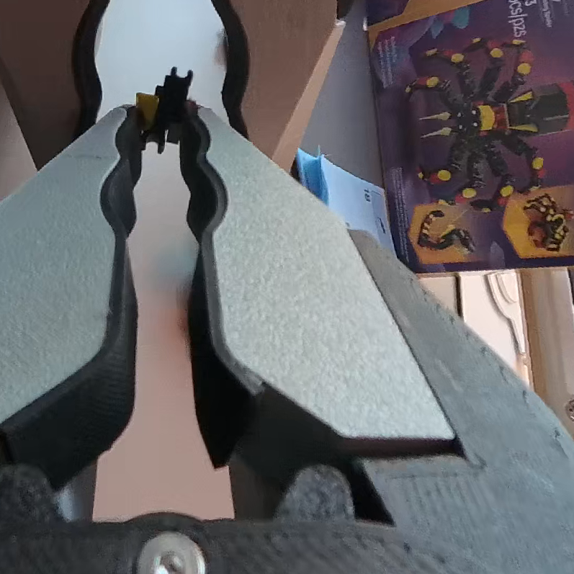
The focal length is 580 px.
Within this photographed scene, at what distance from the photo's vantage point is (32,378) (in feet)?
0.23

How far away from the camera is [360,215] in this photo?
12.75 inches

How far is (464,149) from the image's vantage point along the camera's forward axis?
1.100ft

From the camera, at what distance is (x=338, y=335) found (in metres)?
0.08

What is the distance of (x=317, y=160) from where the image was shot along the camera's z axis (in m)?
0.28

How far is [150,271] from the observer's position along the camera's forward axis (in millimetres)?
198
